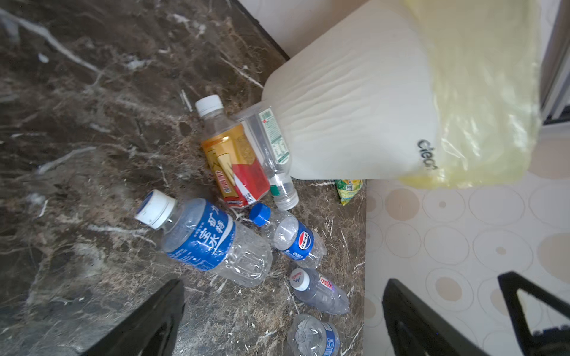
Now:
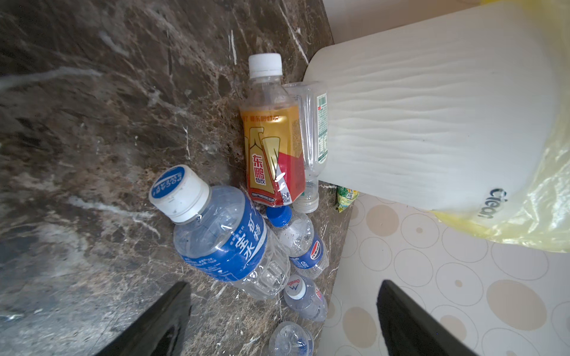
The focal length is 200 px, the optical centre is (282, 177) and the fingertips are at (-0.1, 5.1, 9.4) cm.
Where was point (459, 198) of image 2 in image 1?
[401, 159]
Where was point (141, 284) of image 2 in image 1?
[148, 281]
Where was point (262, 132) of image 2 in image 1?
[215, 152]
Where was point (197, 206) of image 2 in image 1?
[165, 214]
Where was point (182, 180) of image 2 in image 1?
[150, 198]
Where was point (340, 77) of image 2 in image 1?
[282, 90]
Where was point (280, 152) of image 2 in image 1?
[232, 164]
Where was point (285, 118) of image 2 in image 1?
[228, 137]
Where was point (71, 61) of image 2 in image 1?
[77, 146]
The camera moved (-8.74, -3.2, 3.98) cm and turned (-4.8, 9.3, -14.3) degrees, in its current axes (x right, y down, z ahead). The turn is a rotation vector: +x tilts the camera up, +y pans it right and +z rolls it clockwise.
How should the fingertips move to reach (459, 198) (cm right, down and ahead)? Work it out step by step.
Same point in image 1: (401, 159)
Lens distortion: small
With the camera's turn undone = (401, 159) rotated by (4.8, -9.3, 14.3) degrees = (364, 168)
Disparity in x = 364 - 459 = -95 px
Pixels from centre = 364 - 282 = 82 px
Depth = (focal length * move right - pixels from centre * move ahead) / disparity = (200 * (-8.74) - 82 * 3.98) / (-95) = (-1748 - 326.36) / (-95) = -2074.36 / (-95) = 21.8 cm
Right of the camera ≈ 19.4 cm
Down from the camera ≈ 2.1 cm
Offset = (right, down, depth) - fingertips = (19.4, 2.1, 21.8) - (-0.1, 5.1, 9.4) = (19.5, -3.0, 12.4) cm
Between the fingers? no
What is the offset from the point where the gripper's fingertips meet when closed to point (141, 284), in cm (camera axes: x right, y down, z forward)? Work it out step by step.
Same point in image 1: (148, 281)
Lens distortion: small
With the camera's turn undone = (148, 281) rotated by (4.8, -9.3, 14.3) degrees = (78, 230)
Disparity in x = 78 - 141 = -63 px
Pixels from centre = 78 - 282 = -204 px
Depth = (focal length * move right - pixels from centre * move ahead) / disparity = (200 * (-8.74) - (-204) * 3.98) / (-63) = (-1748 - (-811.92)) / (-63) = -936.08 / (-63) = 14.9 cm
Right of the camera ≈ -10.6 cm
Down from the camera ≈ 7.5 cm
Offset = (right, down, depth) - fingertips = (-10.6, 7.5, 14.9) - (-0.1, 5.1, 9.4) = (-10.5, 2.4, 5.5) cm
Between the fingers? no
